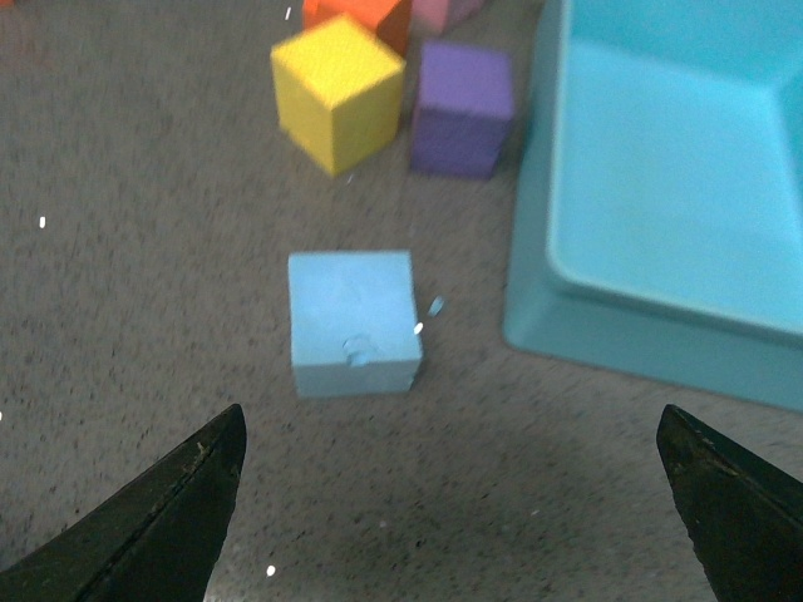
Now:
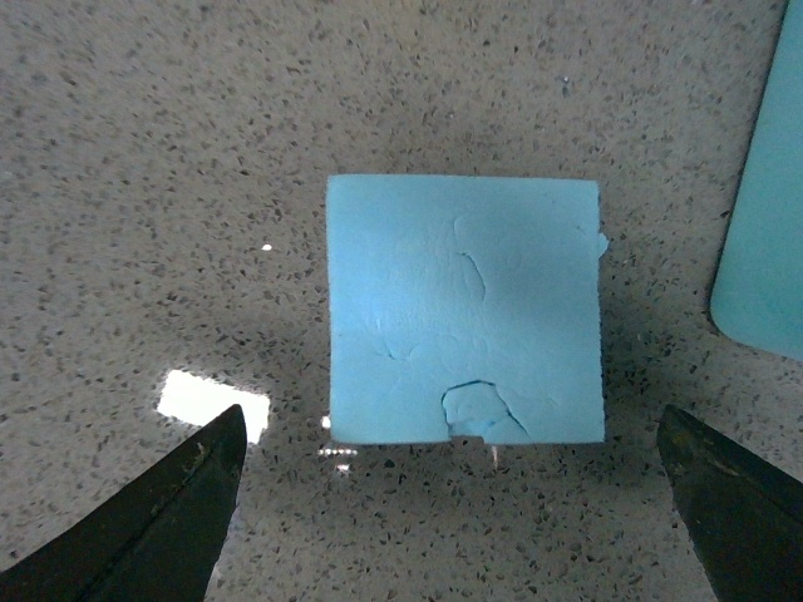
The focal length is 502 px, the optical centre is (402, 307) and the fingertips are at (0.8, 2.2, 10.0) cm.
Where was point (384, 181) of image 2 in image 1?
[314, 255]
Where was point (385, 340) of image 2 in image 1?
[317, 320]
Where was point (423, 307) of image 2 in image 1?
[333, 305]
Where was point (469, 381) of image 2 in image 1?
[356, 335]
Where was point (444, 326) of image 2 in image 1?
[343, 313]
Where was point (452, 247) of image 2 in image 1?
[346, 280]
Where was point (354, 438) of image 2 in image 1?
[303, 363]
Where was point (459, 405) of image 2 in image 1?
[352, 346]
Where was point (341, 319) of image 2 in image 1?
[296, 311]
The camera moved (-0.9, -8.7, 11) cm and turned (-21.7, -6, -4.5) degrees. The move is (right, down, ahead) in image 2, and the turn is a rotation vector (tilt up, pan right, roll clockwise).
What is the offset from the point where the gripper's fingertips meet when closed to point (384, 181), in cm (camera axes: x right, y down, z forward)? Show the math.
In image 1: (314, 255)
Lens distortion: small
Without the rotation = (314, 255) rotated by (21.7, 6, 4.5) degrees = (373, 41)
Parallax in y = 41 - 181 = -140 px
Pixels from centre = 41 - 307 = -266 px
Depth = (focal length · move down - pixels from centre · move ahead) / parallax = (502 · (-8.7) - (-266) · 11) / (-140) = (-4367.4 - (-2926)) / (-140) = -1441.4 / (-140) = 10.3 cm
Right of the camera = (x - centre x) · depth / focal length = (384 - 402) · 10.3 / 502 = -0.4 cm
Down from the camera = (y - centre y) · depth / focal length = (181 - 307) · 10.3 / 502 = -2.6 cm
From the fingertips = (right, down, depth) - fingertips = (-0.4, -2.6, 10.3) - (0.8, 2.2, 10.0) = (-1.2, -4.8, 0.3) cm
If I closed now, would that point be between the fingertips? no
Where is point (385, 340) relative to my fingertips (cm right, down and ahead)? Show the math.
In image 1: (317, 320)
Lens distortion: small
Without the rotation = (317, 320) rotated by (21.7, 6, 4.5) degrees = (374, 118)
Parallax in y = 118 - 340 = -222 px
Pixels from centre = 118 - 307 = -189 px
Depth = (focal length · move down - pixels from centre · move ahead) / parallax = (502 · (-8.7) - (-189) · 11) / (-222) = (-4367.4 - (-2079)) / (-222) = -2288.4 / (-222) = 10.3 cm
Right of the camera = (x - centre x) · depth / focal length = (385 - 402) · 10.3 / 502 = -0.3 cm
Down from the camera = (y - centre y) · depth / focal length = (340 - 307) · 10.3 / 502 = 0.7 cm
From the fingertips = (right, down, depth) - fingertips = (-0.3, 0.7, 10.3) - (0.8, 2.2, 10.0) = (-1.1, -1.5, 0.3) cm
If I closed now, would that point be between the fingertips? maybe
